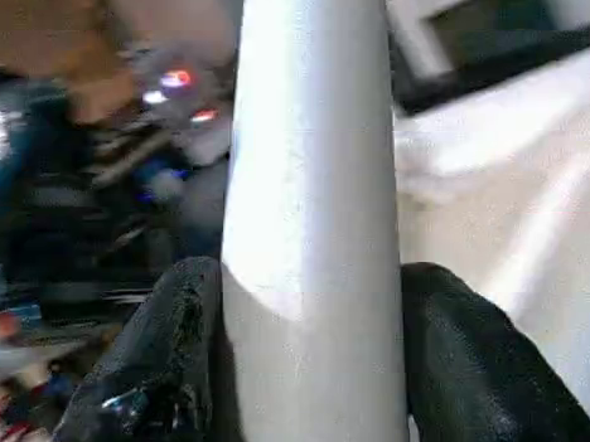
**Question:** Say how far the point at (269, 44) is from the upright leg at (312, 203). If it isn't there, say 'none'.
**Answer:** 0.042 m

